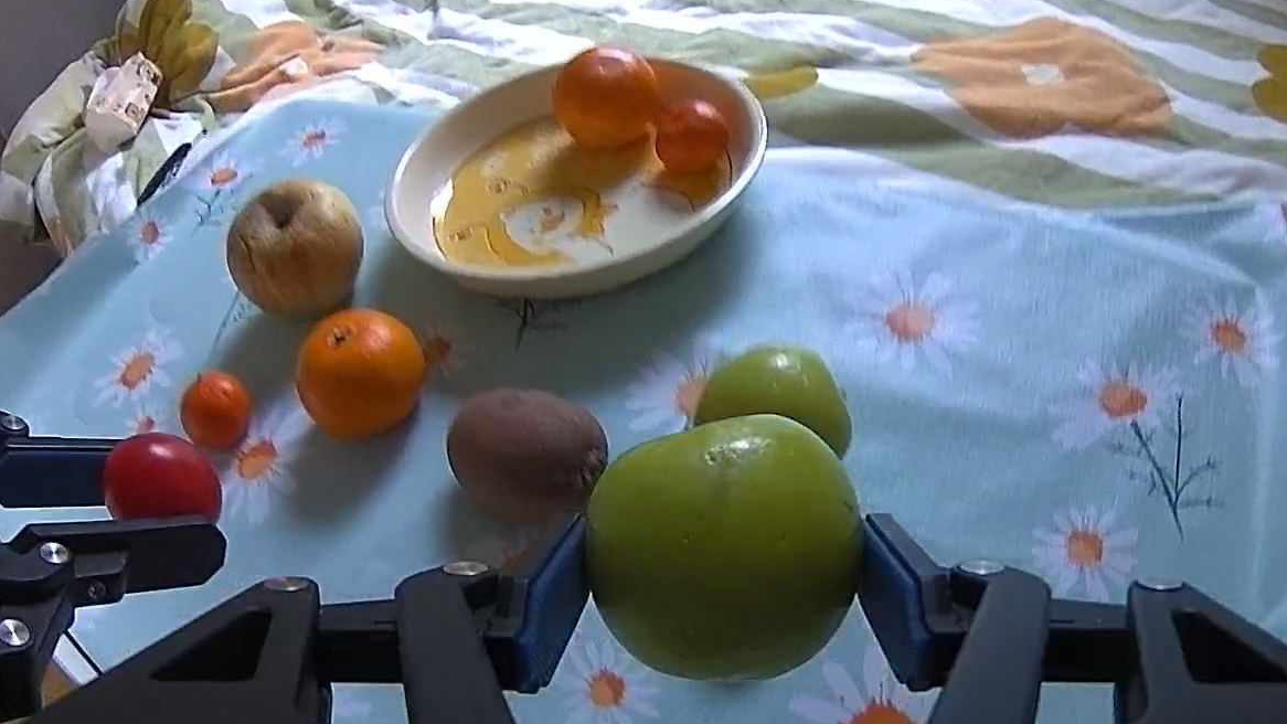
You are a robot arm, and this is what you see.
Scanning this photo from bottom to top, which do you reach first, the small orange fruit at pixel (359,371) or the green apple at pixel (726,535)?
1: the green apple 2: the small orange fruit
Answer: 1
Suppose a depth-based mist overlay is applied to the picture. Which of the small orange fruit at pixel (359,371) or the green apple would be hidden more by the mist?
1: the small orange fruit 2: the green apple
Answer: 1
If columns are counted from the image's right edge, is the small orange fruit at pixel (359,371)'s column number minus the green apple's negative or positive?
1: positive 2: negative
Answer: 1
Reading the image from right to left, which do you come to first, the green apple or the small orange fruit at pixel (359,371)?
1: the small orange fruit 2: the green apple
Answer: 2
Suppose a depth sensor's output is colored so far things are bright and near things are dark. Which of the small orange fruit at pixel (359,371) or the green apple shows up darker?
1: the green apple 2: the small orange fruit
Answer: 1
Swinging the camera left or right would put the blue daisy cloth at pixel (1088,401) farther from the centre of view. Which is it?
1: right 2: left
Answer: 2
